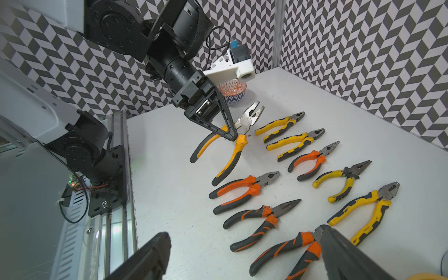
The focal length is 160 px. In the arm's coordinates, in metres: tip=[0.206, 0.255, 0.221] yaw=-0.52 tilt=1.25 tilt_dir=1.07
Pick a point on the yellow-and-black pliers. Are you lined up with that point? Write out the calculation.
Yellow-and-black pliers: at (239, 145)
Spot straight below the gripper: below the image
Offset right in the image: about 0.001 m
Offset up in the image: about 0.147 m
Image right, in the arm's axes = (cos(yaw), sin(yaw)) = (cos(-0.52), sin(-0.52)) = (0.868, -0.497)
Image up, in the arm's axes = (-sin(yaw), cos(yaw)) = (0.497, 0.868)
Move = offset right * image right + offset up * image up = 0.001 * (0.868, -0.497) + 0.147 * (0.497, 0.868) = (0.074, 0.127) m
Target = tip + move = (0.206, 0.255) + (0.074, 0.127) = (0.280, 0.382) m
Distance to move = sqrt(0.074^2 + 0.127^2) = 0.147 m
Lined up (within 0.02 m)? 0.147 >= 0.02, so no
